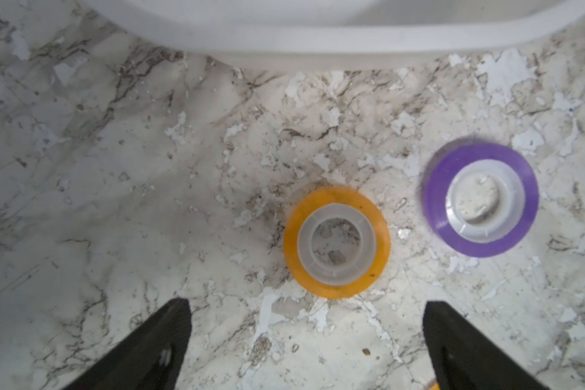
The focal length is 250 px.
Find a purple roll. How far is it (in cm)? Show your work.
Location: (478, 158)
Endpoints: (445, 241), (519, 154)
Span in pixels = sqrt((519 - 445)^2 + (241 - 154)^2) = 114 px
Actual span: about 5.4 cm
Depth = focal length * actual span / span in pixels = 250 * 5.4 / 114 = 11.8 cm
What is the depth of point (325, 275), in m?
0.130
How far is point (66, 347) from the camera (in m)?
0.138
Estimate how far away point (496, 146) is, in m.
0.123
